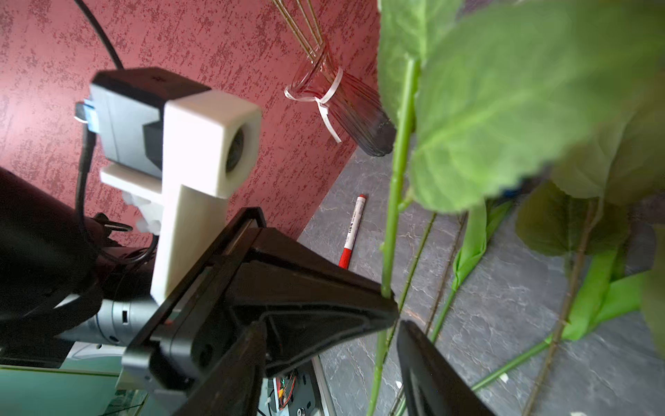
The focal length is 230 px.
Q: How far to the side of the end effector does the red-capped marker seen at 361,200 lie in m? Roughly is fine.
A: 0.06 m to the right, more or less.
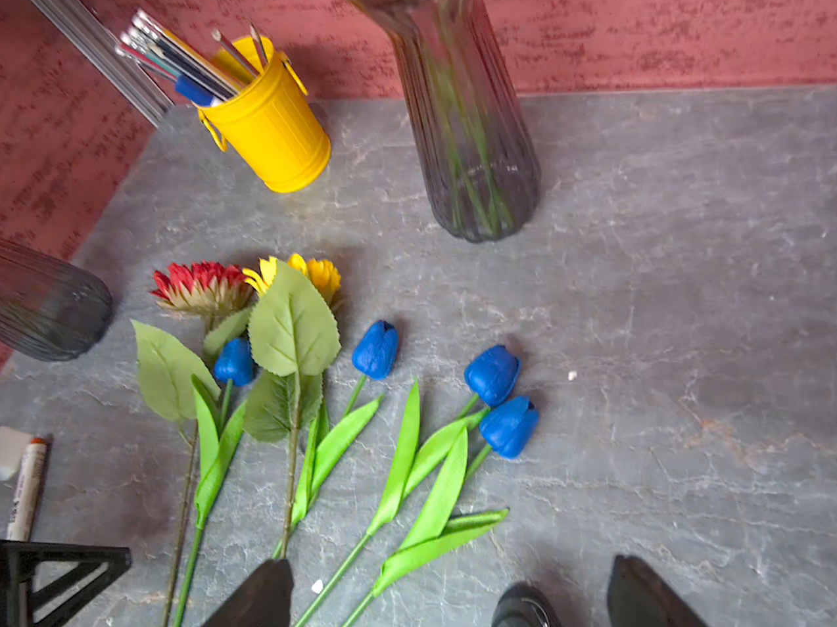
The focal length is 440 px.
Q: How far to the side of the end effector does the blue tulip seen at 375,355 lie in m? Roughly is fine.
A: 0.06 m to the left, more or less.
